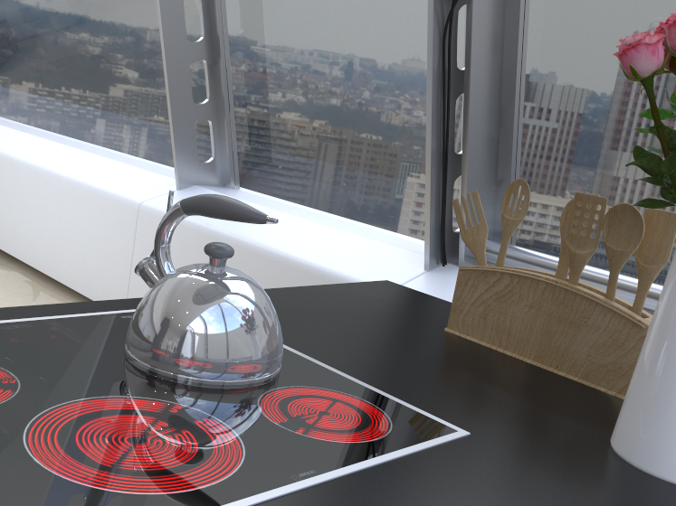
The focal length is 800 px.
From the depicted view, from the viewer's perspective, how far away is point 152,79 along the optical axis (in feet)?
14.2

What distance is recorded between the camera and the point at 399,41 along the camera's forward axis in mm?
3085

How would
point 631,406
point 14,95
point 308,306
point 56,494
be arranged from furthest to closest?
point 14,95, point 308,306, point 631,406, point 56,494

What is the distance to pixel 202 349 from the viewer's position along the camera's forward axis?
101cm

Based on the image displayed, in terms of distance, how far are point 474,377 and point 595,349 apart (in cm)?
21

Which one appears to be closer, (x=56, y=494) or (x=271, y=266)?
(x=56, y=494)

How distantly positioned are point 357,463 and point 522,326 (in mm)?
617

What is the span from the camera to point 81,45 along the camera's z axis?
4742mm

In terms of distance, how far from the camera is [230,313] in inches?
40.8

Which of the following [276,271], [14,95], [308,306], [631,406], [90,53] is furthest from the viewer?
[14,95]

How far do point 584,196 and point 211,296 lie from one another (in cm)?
66

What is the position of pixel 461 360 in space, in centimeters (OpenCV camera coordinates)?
(20, 18, 133)

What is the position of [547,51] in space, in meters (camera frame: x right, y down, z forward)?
(0.69, -0.67, 2.68)

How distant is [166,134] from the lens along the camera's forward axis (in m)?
4.39

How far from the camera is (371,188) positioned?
3420 mm

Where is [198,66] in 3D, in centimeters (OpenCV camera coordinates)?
(-70, -94, 400)

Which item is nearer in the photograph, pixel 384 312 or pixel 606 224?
pixel 606 224

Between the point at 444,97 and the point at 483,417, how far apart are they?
1778 millimetres

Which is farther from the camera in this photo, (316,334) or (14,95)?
(14,95)

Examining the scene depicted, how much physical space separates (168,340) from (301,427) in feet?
0.70

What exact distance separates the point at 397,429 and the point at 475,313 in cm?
52

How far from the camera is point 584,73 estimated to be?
262 centimetres

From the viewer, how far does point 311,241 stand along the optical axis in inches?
127
